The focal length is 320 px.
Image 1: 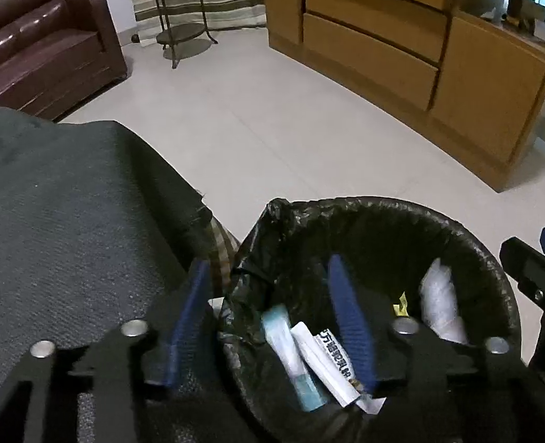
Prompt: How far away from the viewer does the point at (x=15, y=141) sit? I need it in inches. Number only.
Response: 10.3

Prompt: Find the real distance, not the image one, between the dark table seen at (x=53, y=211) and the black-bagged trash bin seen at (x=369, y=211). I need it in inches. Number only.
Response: 9.6

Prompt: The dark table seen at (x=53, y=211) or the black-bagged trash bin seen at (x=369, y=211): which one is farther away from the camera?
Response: black-bagged trash bin

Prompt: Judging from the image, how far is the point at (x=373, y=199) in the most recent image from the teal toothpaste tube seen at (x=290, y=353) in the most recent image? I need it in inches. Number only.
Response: 5.9

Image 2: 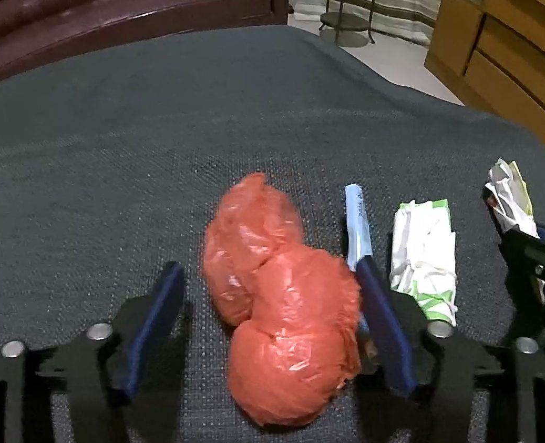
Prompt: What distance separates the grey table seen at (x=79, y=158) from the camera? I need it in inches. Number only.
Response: 7.3

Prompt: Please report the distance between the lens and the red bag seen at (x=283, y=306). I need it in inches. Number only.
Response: 3.7

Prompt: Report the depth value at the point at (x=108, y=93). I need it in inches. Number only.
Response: 9.7

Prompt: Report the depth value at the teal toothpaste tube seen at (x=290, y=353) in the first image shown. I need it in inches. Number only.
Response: 10.2

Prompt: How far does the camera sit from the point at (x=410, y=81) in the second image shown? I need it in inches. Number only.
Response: 51.9

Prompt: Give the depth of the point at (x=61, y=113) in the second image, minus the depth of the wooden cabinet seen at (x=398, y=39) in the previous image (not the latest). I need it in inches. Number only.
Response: -23.7

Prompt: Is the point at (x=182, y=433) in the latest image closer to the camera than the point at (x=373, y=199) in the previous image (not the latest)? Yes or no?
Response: Yes

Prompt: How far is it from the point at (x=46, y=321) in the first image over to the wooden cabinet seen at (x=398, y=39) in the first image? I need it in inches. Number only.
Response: 41.4

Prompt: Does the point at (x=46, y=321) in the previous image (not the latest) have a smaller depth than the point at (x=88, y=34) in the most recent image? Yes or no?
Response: Yes

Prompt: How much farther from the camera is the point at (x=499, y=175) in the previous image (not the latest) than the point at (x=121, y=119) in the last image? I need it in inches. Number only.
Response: 22.4

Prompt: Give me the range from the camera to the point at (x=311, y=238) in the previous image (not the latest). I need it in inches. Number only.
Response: 10.7

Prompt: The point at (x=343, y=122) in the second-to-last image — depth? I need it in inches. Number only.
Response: 42.5

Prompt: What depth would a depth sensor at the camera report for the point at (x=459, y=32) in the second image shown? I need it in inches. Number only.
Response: 42.3

